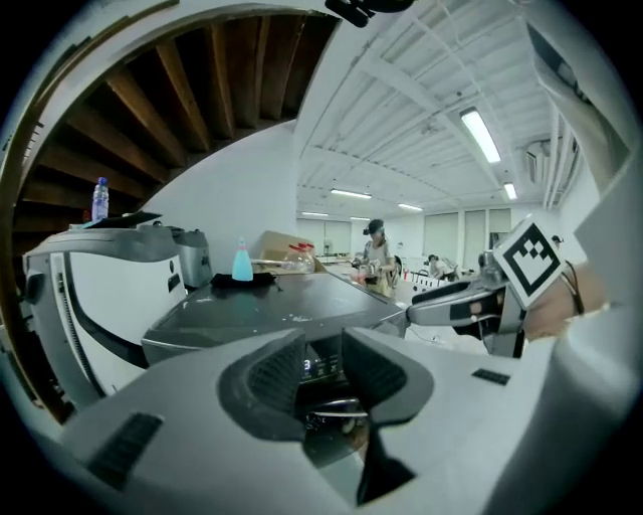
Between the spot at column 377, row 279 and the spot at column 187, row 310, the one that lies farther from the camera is the spot at column 377, row 279.
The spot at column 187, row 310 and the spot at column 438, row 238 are 19.1 ft apart.
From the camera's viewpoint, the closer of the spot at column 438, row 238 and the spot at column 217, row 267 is the spot at column 217, row 267.
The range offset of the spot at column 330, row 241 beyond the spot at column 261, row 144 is 15.2 ft.
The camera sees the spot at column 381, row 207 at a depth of 16.6 ft.
